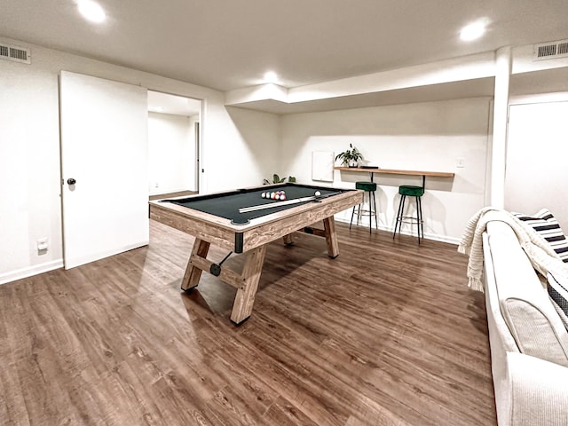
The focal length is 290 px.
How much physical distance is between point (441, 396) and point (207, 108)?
4.79 meters

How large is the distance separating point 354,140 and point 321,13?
3150 mm

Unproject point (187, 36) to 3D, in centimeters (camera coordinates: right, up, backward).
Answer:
(-92, 168, -276)

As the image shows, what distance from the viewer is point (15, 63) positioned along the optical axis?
2.82m

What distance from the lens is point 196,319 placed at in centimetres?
226

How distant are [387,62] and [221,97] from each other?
9.35 ft

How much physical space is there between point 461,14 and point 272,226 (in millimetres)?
2203

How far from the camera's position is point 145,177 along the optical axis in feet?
13.0

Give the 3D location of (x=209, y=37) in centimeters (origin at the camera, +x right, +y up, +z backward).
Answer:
(-71, 168, -278)

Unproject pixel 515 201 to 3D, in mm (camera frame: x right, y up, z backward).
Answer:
(3378, 175, -4234)

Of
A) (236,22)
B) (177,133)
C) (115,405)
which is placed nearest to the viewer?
(115,405)

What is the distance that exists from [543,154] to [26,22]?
5970 mm

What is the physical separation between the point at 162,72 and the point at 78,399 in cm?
378

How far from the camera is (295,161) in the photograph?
20.5 ft

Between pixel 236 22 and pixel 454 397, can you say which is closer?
pixel 454 397

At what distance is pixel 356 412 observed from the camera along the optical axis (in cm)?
148

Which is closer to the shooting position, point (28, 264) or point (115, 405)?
point (115, 405)

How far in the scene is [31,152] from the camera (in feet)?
9.85

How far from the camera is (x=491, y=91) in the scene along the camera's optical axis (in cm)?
367

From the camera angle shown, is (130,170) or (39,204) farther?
(130,170)

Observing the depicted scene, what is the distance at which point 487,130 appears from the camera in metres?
3.97

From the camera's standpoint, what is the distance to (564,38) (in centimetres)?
267

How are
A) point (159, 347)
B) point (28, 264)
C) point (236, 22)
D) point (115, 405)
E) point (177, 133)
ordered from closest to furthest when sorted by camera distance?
point (115, 405), point (159, 347), point (236, 22), point (28, 264), point (177, 133)
